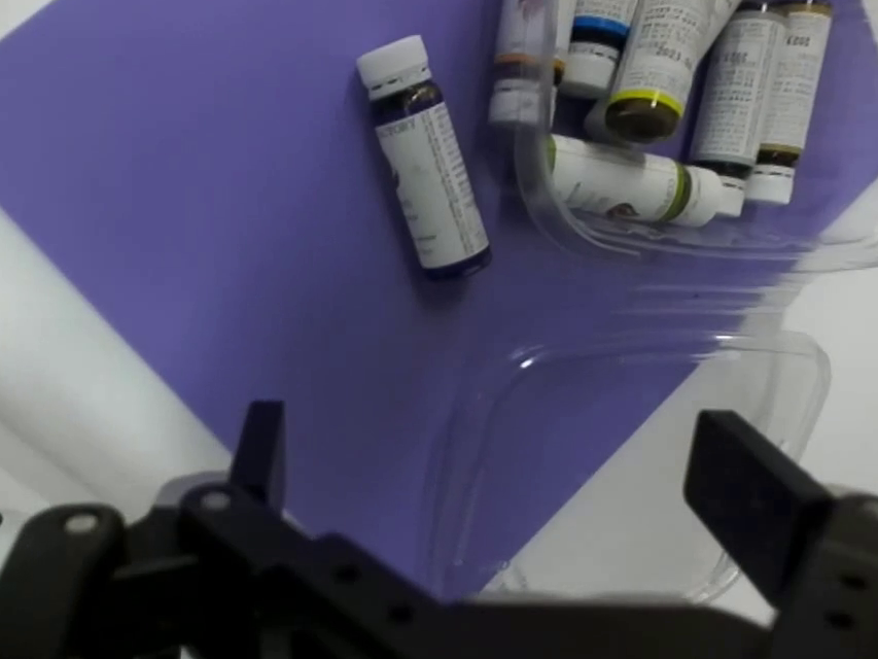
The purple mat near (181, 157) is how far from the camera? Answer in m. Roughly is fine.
0.23 metres.
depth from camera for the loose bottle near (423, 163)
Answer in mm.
239 millimetres.
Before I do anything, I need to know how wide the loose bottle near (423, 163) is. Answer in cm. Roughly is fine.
2 centimetres.
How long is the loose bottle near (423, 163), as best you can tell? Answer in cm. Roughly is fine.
8 centimetres.
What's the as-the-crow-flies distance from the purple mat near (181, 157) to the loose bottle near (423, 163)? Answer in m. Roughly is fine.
0.08 metres.
